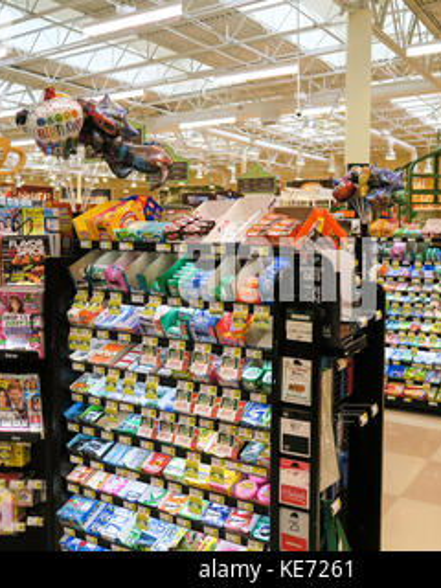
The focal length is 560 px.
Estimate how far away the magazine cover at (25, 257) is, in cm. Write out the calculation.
Edges: (0, 256), (50, 256)
Actual size ≈ 26.8 cm
Size in pixels = 50 − 0 = 50 px
Distance from the camera = focal length × actual size / size in pixels = 560 × 26.8 / 50 = 300.2 cm
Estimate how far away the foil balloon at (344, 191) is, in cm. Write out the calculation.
Edges: (332, 191), (357, 191)
Actual size ≈ 24.7 cm
Size in pixels = 357 − 332 = 25 px
Distance from the camera = focal length × actual size / size in pixels = 560 × 24.7 / 25 = 553.3 cm
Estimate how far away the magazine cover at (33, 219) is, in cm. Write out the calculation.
Edges: (33, 207), (33, 235)
Actual size ≈ 15.6 cm
Size in pixels = 235 − 207 = 28 px
Distance from the camera = focal length × actual size / size in pixels = 560 × 15.6 / 28 = 312.0 cm
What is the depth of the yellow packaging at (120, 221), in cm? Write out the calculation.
Edges: (97, 233), (141, 204)
Actual size ≈ 29.7 cm
Size in pixels = √((141 − 97)² + (233 − 204)²) = 53 px
Distance from the camera = focal length × actual size / size in pixels = 560 × 29.7 / 53 = 313.8 cm
